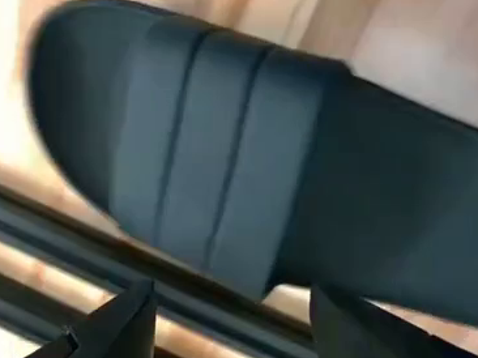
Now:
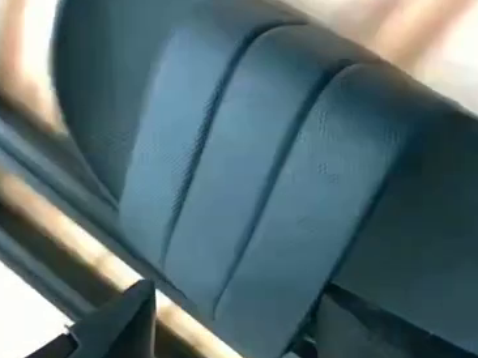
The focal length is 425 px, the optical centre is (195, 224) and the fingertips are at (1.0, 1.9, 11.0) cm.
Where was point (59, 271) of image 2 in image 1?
[8, 298]
